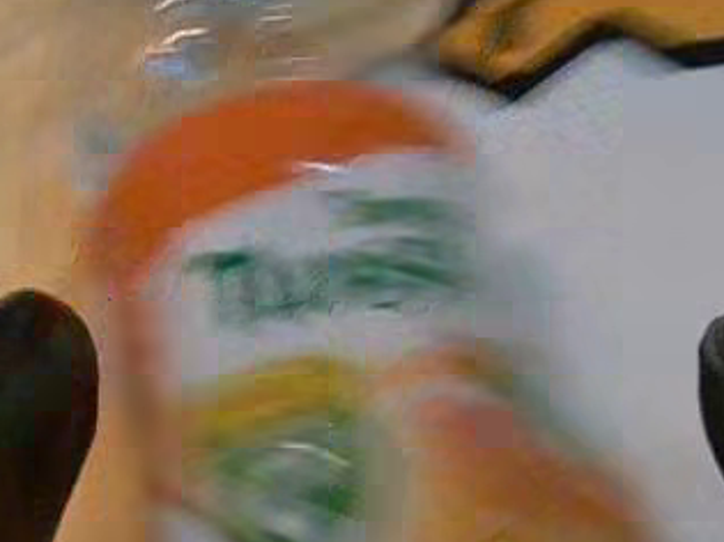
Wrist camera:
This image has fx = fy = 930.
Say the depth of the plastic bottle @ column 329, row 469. 9.0 cm.
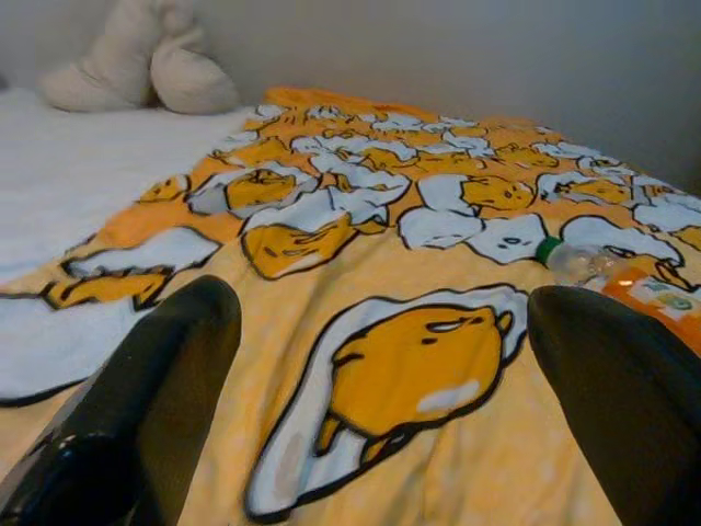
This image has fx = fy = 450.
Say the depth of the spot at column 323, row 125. 99.5 cm.
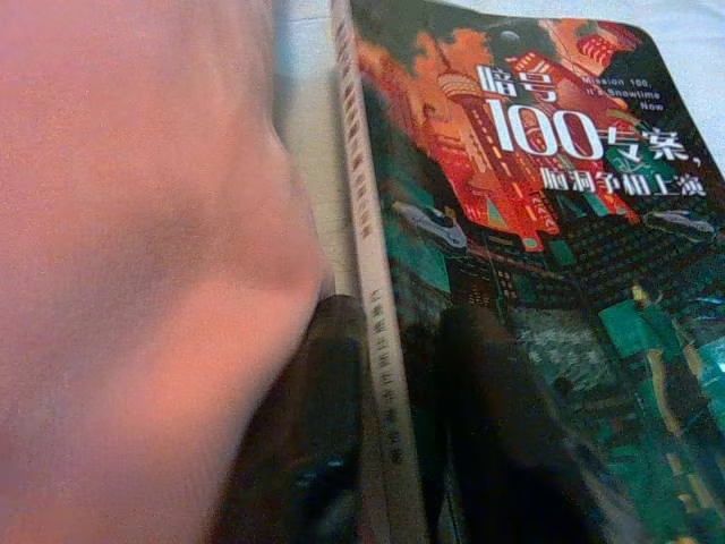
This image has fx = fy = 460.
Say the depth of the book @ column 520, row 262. 12.7 cm.
